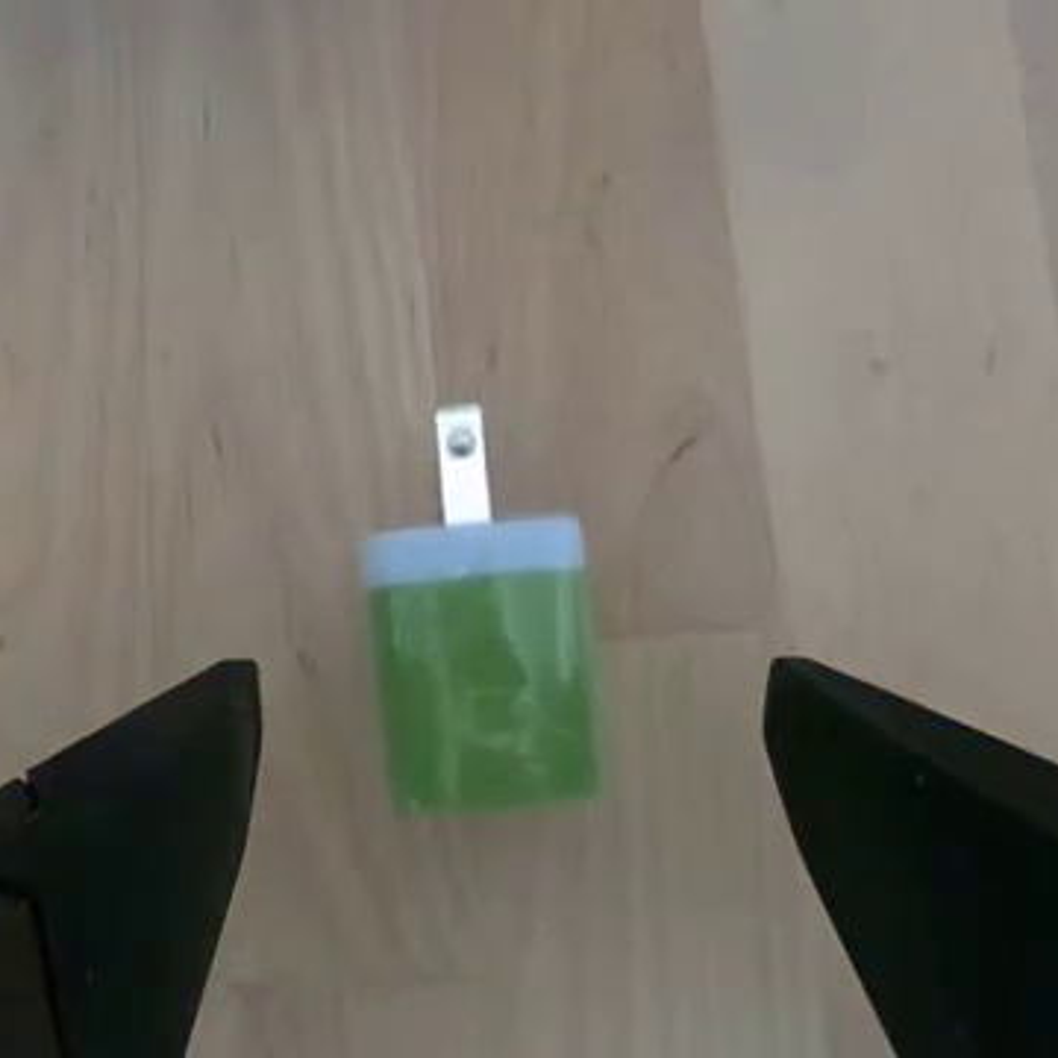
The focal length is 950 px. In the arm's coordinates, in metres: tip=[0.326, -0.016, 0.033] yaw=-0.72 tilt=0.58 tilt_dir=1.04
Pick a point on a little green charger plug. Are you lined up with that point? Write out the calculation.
Little green charger plug: pixel (489, 662)
Where the gripper would land: (509, 695)
Offset right in the picture ≈ -0.003 m
Offset up in the picture ≈ 0.004 m
Picture right, in the arm's axes = (cos(yaw), sin(yaw)) = (cos(-0.72), sin(-0.72)) = (0.752, -0.659)
Picture up, in the arm's axes = (-sin(yaw), cos(yaw)) = (0.659, 0.752)
Move = offset right · picture right + offset up · picture up = -0.003 · (0.752, -0.659) + 0.004 · (0.659, 0.752) = (0.000, 0.005) m
Goal = tip + move = (0.326, -0.016) + (0.000, 0.005) = (0.326, -0.011) m
Distance to move = √(0.000² + 0.005²) = 0.005 m
Lined up (within 0.02 m)? 0.005 < 0.02, so yes
